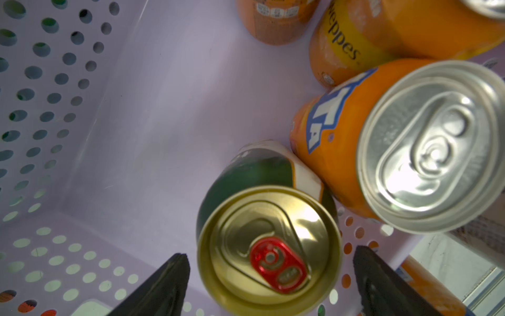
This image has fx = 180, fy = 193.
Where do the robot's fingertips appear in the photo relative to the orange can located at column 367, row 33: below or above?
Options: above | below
below
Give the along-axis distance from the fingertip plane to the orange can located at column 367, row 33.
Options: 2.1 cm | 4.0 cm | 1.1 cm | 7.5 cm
4.0 cm
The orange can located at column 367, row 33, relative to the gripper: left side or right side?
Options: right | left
right
